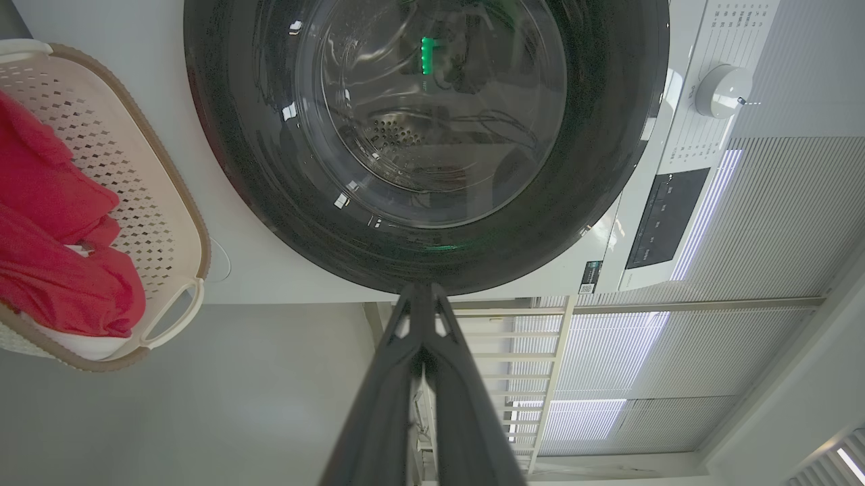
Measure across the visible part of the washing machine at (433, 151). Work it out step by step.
Actual size ≈ 62.3 cm
Opposite edges: (213, 151), (726, 151)
Apparent size = 726 - 213 = 513 px
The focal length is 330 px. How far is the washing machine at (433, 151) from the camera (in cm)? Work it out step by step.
Depth = focal length × actual size / apparent size = 330 × 62.3 / 513 = 40.1 cm
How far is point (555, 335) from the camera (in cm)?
185.1
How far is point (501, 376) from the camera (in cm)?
214.6
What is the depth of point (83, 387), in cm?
40.7
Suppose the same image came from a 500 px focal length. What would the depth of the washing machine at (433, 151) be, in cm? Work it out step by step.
Depth = focal length × actual size / apparent size = 500 × 62.3 / 513 = 60.7 cm
